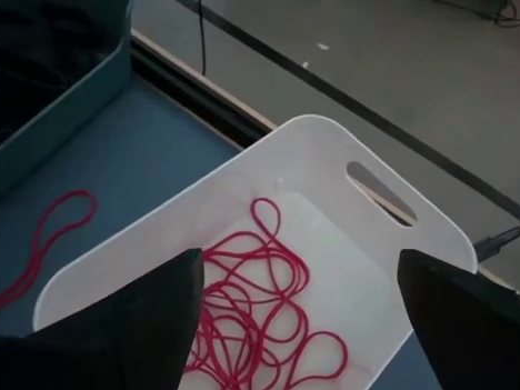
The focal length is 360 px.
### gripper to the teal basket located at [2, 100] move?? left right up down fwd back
left: 18.4cm, up: 3.6cm and forward: 14.2cm

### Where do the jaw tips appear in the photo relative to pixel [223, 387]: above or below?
above

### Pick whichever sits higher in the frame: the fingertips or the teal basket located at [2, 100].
the teal basket located at [2, 100]

